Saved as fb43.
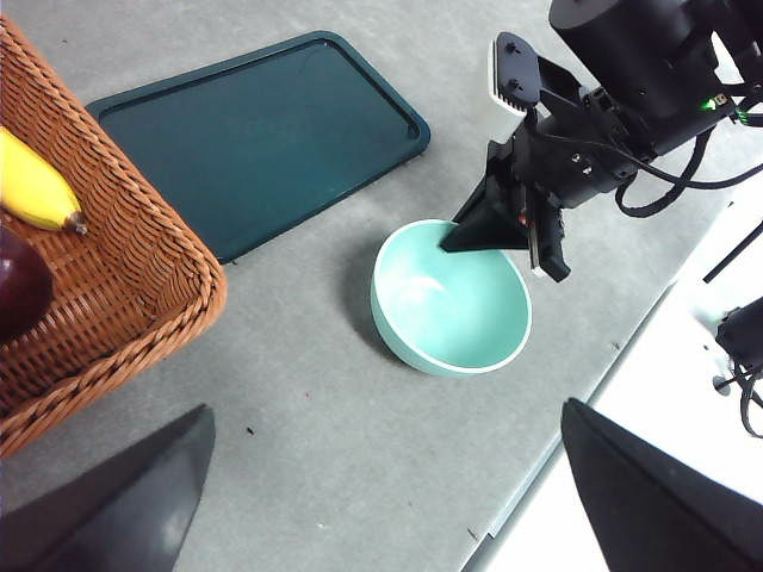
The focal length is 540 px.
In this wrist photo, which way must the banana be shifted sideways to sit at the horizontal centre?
right
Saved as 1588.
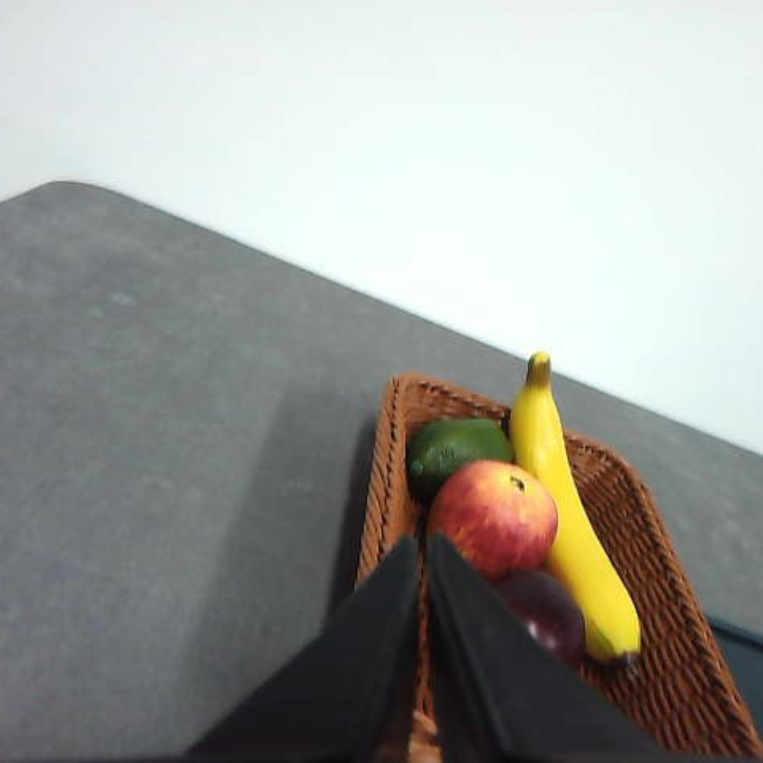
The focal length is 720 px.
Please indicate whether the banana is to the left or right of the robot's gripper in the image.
right
